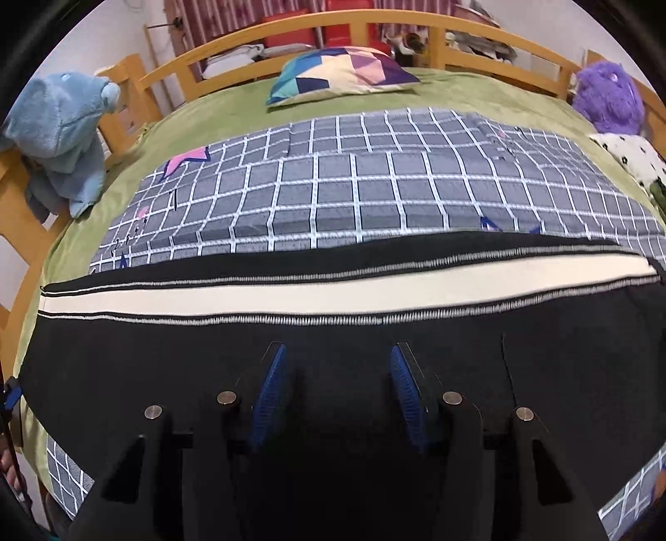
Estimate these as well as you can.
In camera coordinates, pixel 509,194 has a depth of 237 millimeters.
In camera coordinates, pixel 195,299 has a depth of 203 millimeters.
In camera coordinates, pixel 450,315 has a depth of 167 millimeters.
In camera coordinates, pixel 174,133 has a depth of 558 millimeters.
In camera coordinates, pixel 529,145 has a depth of 321 millimeters.
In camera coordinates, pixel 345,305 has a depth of 185 millimeters.
